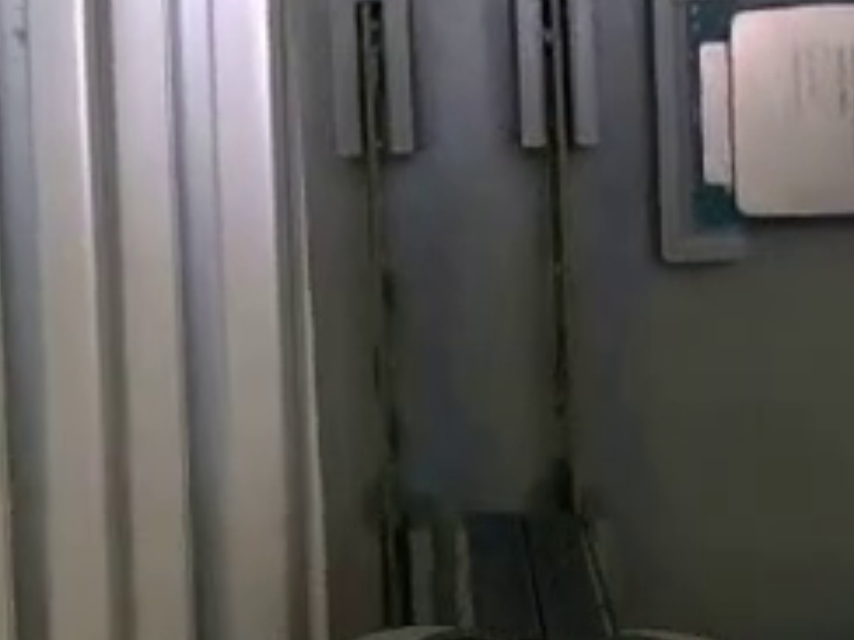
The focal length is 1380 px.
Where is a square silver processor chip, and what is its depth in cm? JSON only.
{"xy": [827, 78], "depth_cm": 27.6}
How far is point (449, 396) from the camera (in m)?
0.292
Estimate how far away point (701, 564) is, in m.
0.294
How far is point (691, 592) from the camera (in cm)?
29.4
